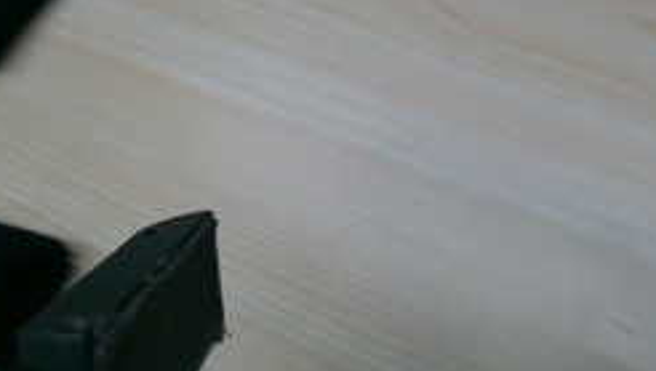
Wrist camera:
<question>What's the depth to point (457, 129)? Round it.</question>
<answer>15cm.</answer>
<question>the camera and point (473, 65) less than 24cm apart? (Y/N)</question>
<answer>Y.</answer>
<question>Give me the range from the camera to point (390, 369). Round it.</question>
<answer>12cm.</answer>
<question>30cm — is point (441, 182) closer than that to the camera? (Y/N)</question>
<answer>Y.</answer>
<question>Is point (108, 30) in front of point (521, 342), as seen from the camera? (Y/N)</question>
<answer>N.</answer>
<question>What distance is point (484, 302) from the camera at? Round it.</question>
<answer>13cm.</answer>
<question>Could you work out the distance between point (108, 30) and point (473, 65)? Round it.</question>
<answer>12cm.</answer>
